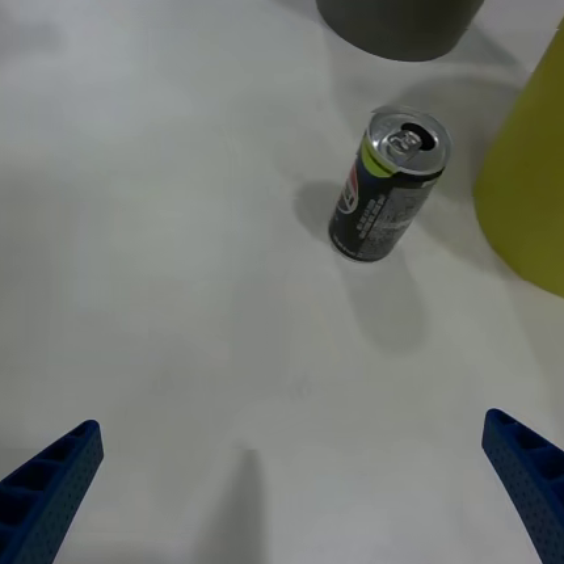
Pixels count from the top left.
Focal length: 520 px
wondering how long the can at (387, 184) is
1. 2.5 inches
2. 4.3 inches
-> 2
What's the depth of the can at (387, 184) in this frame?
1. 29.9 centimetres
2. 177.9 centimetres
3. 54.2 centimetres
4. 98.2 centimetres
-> 1
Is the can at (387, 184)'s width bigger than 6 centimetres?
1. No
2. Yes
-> 1
